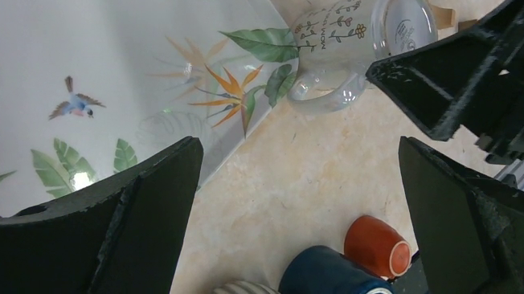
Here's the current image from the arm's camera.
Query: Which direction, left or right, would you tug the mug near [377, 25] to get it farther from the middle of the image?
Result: right
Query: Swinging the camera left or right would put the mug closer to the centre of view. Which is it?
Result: right
